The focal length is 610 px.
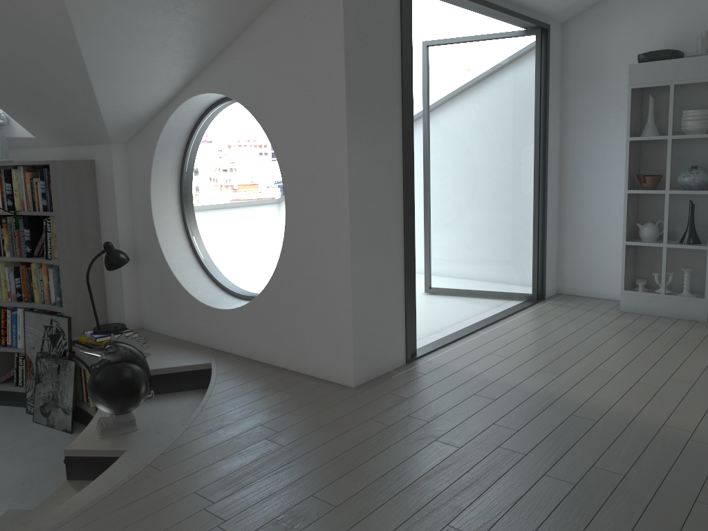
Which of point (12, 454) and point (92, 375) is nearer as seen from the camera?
point (92, 375)

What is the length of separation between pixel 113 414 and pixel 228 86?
2091mm

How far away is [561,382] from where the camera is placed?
11.6ft

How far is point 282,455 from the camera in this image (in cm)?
274

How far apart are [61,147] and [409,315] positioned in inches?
128

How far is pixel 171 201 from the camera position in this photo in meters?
4.79

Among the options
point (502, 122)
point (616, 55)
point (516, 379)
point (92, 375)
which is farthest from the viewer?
point (502, 122)

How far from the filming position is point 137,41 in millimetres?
3477

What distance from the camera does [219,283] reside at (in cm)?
466

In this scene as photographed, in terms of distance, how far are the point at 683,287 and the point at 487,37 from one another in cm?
2247

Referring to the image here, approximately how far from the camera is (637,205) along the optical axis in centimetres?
2483

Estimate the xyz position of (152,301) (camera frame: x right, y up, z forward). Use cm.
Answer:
(-158, -42, 481)

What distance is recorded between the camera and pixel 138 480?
2.56m

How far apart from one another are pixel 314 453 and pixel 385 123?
74.3 inches

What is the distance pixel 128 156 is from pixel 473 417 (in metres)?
3.29

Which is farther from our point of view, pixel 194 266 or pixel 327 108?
pixel 194 266

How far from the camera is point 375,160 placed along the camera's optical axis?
355 centimetres

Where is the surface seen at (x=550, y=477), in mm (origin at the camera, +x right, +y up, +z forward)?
(798, -937, 2494)

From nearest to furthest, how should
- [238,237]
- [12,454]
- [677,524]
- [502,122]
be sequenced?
[677,524] → [12,454] → [238,237] → [502,122]

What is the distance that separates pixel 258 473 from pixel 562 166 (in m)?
4.20

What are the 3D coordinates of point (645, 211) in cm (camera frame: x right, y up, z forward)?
(1177, 142, 2475)

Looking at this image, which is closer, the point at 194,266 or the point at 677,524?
the point at 677,524

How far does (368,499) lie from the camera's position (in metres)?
2.37
